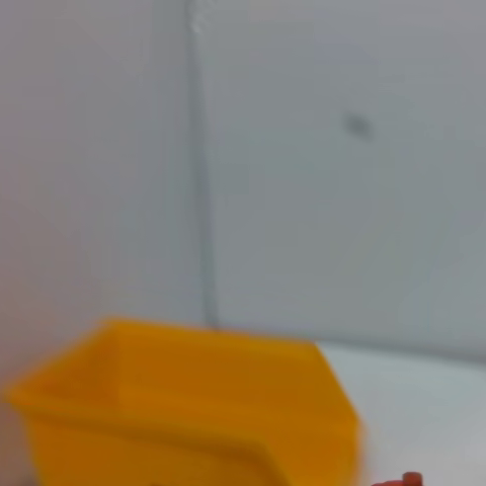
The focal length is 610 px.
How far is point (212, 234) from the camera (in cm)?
78.9
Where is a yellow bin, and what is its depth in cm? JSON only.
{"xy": [188, 409], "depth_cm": 50.5}
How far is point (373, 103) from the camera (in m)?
0.68
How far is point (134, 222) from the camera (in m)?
0.65
